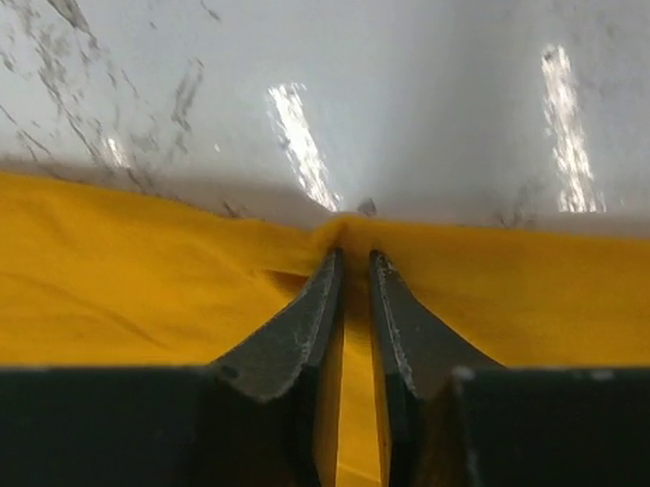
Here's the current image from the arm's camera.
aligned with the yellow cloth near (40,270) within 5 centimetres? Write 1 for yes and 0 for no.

0

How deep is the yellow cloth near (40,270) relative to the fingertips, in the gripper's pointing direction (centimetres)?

1.2

